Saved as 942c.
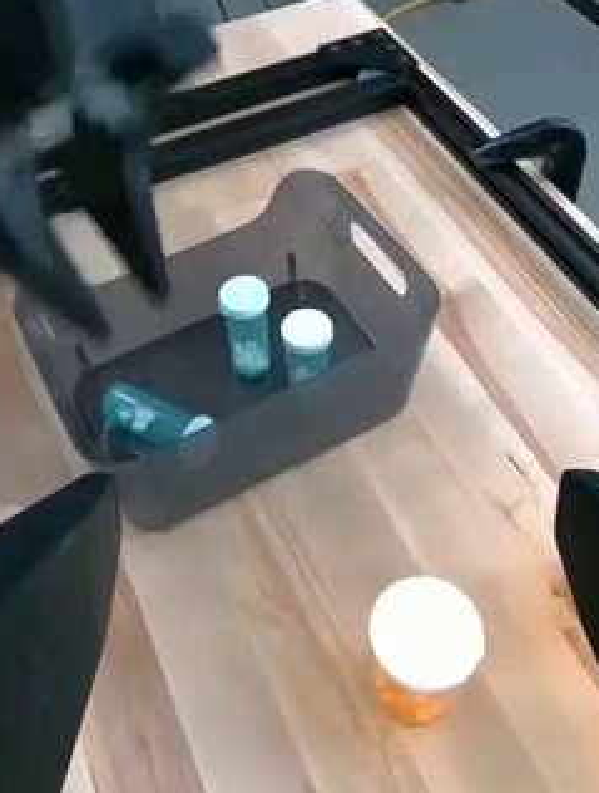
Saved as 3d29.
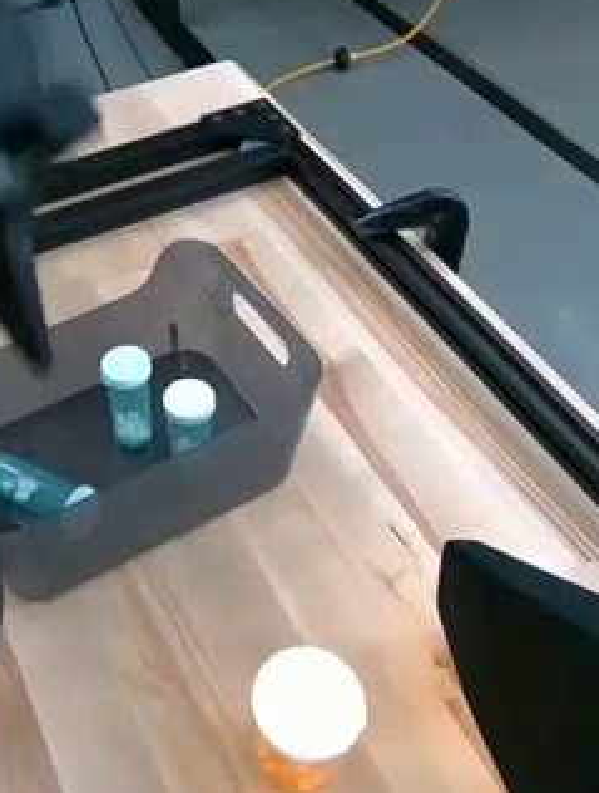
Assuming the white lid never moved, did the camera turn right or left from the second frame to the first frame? Left.
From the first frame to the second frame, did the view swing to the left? No.
